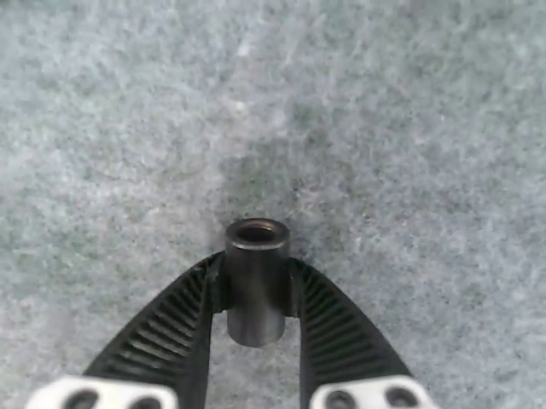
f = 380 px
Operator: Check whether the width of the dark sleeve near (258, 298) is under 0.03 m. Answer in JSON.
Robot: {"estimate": true}
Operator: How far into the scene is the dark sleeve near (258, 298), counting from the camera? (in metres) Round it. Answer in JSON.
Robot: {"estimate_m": 0.11}
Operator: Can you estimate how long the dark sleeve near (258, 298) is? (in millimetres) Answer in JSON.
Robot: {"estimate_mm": 38}
